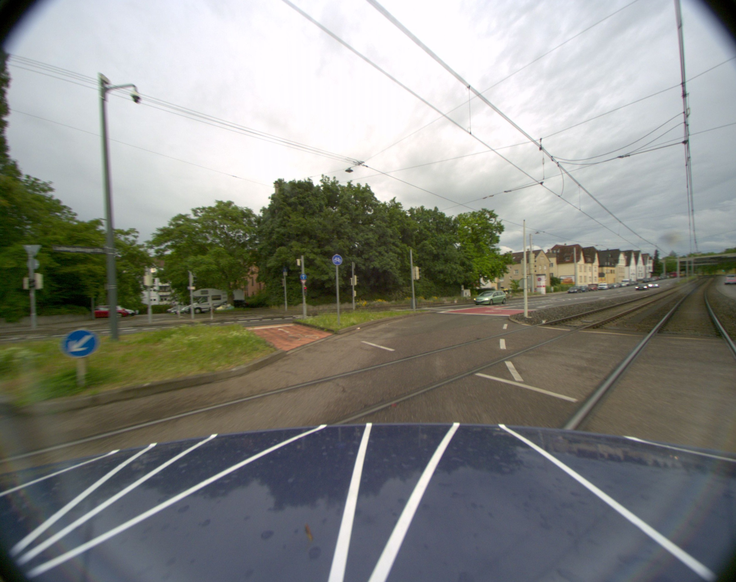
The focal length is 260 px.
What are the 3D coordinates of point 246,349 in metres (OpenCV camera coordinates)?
(-3.08, 1.39, 6.47)

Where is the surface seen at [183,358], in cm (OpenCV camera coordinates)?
(-425, 147, 592)

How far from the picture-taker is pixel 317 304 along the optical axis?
2423 cm

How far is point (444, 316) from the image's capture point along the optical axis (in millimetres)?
14575

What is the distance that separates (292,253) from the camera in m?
21.5

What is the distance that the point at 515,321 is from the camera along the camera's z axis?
11.8m

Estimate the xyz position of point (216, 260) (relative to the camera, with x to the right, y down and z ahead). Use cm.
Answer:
(-1659, -363, 2800)

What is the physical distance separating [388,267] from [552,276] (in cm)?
6825

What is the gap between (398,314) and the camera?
1492cm

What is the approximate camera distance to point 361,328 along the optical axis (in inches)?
433

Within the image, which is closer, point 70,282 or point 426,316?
point 426,316

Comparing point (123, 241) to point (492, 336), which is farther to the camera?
point (123, 241)

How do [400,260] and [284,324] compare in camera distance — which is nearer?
[284,324]

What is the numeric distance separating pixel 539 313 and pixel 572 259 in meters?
81.3

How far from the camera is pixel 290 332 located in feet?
34.7

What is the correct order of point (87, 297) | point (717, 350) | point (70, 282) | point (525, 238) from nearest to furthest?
point (717, 350), point (525, 238), point (70, 282), point (87, 297)

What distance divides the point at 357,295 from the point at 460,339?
16.0 meters

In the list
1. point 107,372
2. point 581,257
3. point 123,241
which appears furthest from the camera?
point 581,257

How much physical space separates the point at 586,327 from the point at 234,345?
41.2 feet

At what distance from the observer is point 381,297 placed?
24877 millimetres

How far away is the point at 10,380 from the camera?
4.46 metres

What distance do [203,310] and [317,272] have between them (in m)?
19.1

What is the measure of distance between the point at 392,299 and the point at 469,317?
12598 mm
